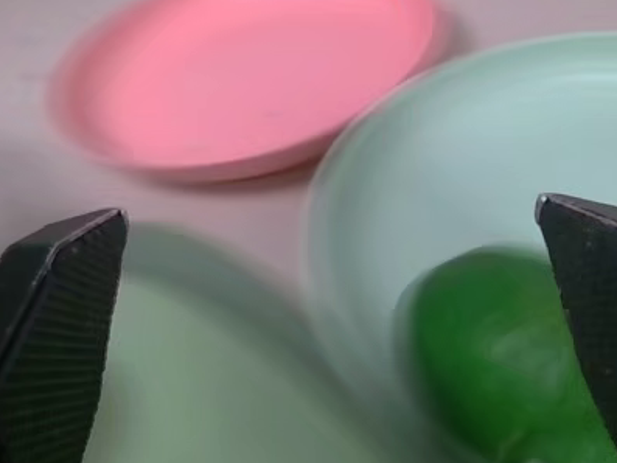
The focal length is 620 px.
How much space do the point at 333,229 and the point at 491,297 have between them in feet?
0.251

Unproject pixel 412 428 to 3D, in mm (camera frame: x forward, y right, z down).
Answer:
(164, 27, 50)

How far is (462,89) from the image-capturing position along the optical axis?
24.1cm

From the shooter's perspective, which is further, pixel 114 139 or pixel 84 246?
pixel 114 139

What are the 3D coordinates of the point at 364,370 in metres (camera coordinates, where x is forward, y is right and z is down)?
(0.177, 0.015, 0.039)

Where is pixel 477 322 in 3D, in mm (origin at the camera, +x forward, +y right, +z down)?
(139, 37, 20)

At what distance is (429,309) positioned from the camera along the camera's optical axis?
0.495 ft

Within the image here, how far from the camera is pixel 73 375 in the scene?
0.077 m

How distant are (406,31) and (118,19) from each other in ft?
0.578

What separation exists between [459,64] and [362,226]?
8.0 cm

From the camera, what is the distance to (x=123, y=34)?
0.358 metres

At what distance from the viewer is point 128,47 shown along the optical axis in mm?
356

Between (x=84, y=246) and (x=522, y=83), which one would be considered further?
(x=522, y=83)

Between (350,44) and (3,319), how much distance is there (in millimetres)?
274

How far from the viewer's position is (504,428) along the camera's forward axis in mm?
129

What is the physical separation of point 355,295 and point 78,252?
12.4cm

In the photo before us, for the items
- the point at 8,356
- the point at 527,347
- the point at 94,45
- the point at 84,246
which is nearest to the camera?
the point at 8,356

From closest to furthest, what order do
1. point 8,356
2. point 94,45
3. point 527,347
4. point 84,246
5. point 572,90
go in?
1. point 8,356
2. point 84,246
3. point 527,347
4. point 572,90
5. point 94,45

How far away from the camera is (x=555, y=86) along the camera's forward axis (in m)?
0.239

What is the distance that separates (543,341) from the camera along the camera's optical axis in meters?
0.129

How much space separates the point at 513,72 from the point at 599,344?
0.576 ft

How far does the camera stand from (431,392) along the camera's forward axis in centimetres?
14.4
